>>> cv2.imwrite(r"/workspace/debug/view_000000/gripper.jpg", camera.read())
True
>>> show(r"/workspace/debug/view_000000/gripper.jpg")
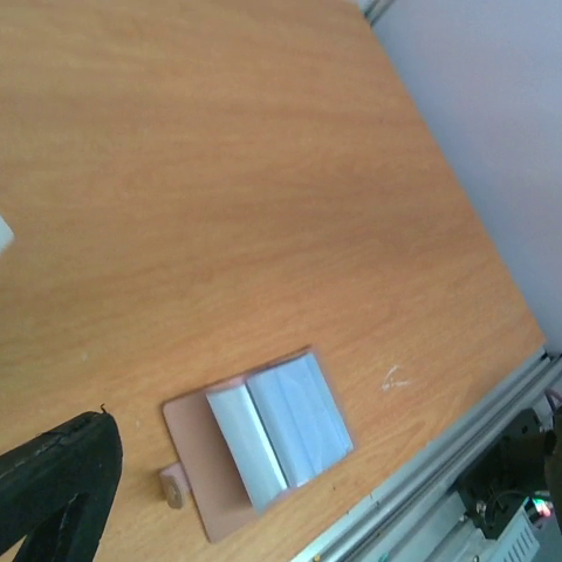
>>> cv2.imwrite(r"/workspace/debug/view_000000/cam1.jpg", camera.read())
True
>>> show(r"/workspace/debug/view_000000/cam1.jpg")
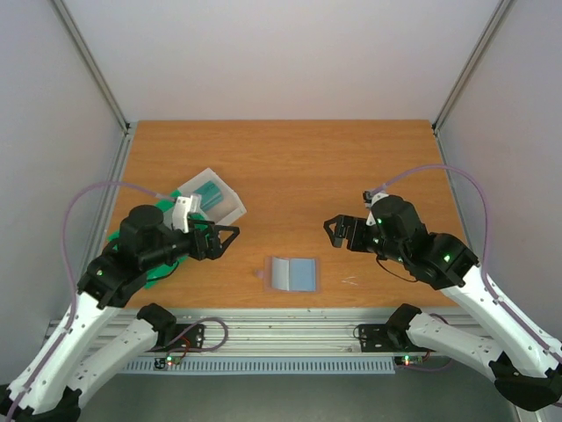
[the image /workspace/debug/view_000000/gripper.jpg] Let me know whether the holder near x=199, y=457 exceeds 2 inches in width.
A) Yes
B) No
A) Yes

